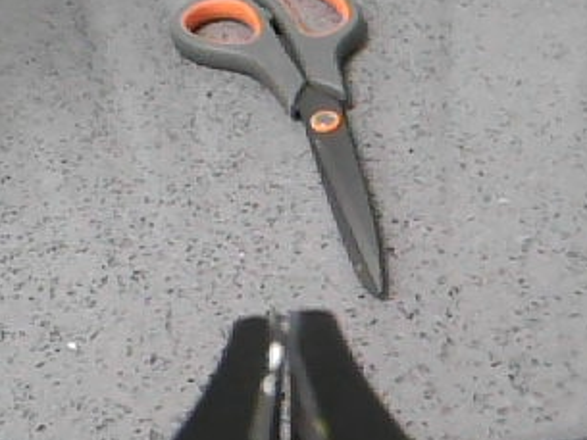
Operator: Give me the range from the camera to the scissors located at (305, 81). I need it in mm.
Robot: Roughly 365 millimeters from the viewpoint.
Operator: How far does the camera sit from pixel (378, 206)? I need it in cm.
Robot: About 32.0 centimeters from the camera.
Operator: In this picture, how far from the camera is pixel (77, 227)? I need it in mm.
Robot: Estimated at 326 millimeters.
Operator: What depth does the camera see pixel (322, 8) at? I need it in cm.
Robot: Looks like 41.4 centimeters.
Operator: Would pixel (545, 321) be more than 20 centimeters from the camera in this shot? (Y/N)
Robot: Y
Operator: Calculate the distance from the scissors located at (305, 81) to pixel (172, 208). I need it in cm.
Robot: ~7.7 centimeters
